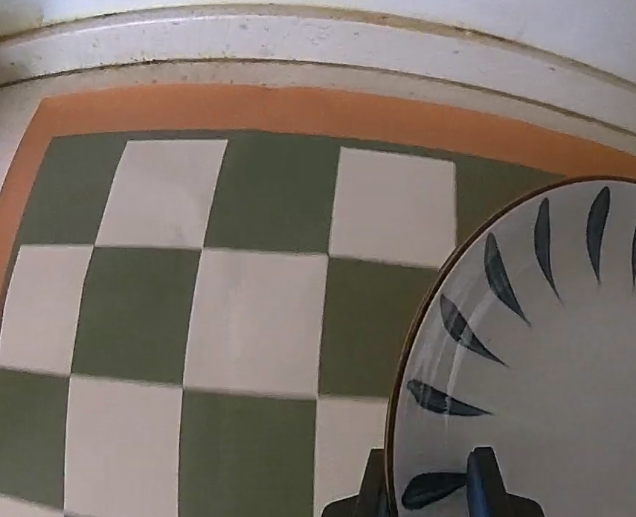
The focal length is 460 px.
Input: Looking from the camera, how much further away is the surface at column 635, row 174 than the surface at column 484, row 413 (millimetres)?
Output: 188mm
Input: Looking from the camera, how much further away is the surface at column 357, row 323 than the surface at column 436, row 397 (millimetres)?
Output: 142mm
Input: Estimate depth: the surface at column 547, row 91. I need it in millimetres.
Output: 340mm
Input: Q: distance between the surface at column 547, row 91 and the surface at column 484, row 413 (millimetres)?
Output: 311mm
